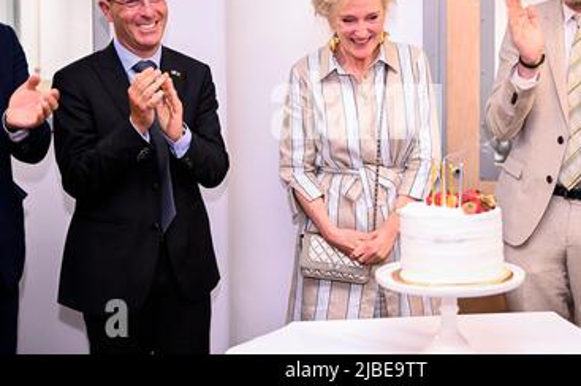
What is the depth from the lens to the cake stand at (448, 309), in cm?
144.6
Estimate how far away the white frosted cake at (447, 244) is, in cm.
145.3
